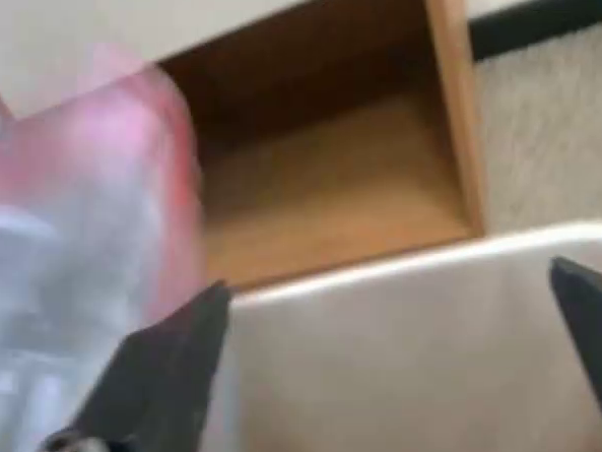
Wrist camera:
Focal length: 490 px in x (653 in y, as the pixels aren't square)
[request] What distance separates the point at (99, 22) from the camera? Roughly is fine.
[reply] approximately 42 centimeters
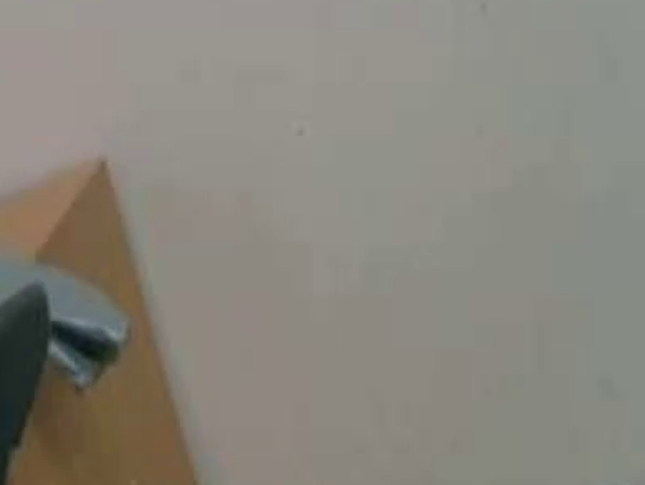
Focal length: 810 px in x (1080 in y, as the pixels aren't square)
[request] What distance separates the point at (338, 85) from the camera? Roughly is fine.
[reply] approximately 73 centimeters
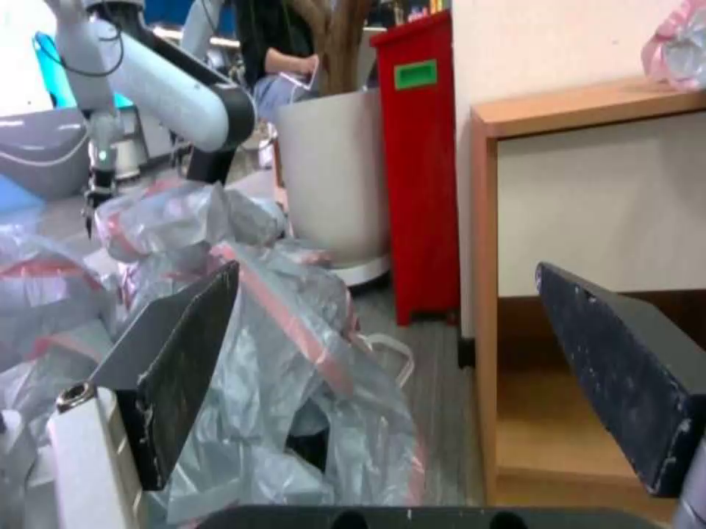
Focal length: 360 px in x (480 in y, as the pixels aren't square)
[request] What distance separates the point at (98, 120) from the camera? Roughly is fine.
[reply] approximately 111 centimeters
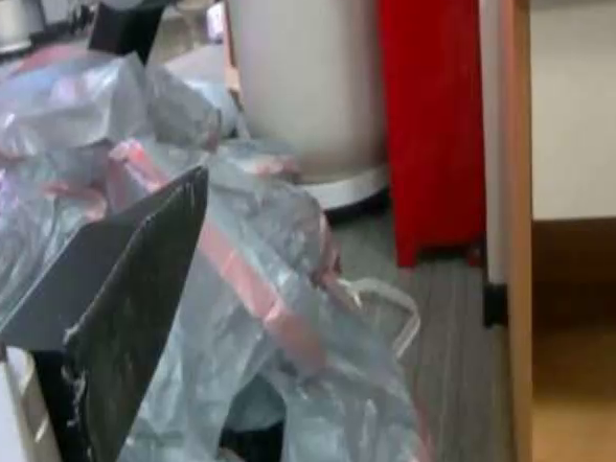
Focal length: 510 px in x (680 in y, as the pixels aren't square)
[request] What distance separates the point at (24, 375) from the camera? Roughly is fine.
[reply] approximately 8 centimeters
